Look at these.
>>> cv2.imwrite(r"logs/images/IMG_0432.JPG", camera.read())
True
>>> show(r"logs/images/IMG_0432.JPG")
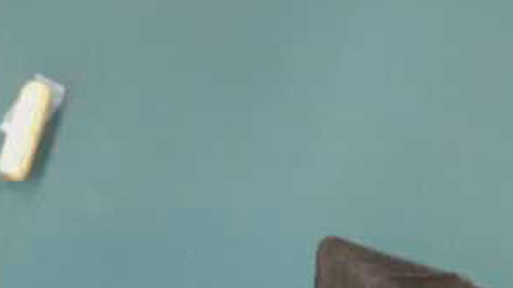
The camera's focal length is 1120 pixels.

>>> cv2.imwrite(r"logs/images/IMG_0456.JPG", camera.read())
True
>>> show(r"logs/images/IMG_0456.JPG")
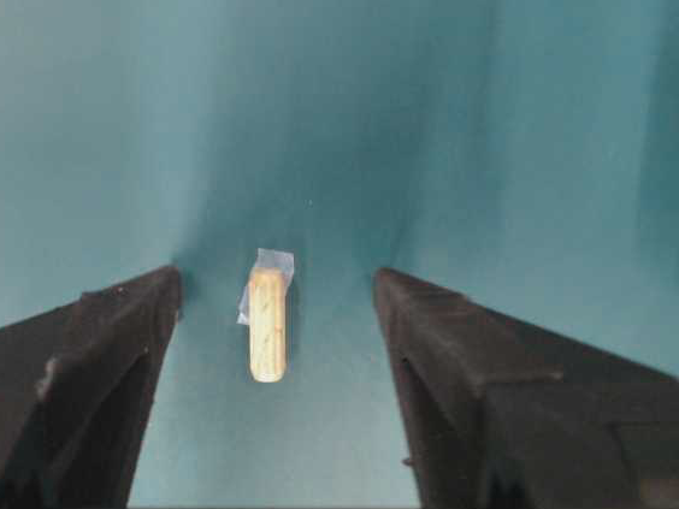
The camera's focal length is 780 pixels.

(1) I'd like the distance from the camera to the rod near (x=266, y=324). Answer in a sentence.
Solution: Relative to the camera, the rod near (x=266, y=324) sits at a depth of 178 millimeters.
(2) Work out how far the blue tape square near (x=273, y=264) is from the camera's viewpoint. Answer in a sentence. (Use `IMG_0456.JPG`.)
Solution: From the look of it, the blue tape square near (x=273, y=264) is 180 millimeters from the camera.
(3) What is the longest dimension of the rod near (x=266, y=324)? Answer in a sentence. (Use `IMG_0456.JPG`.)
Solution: Based on the photo, the length of the rod near (x=266, y=324) is estimated at 26 millimeters.
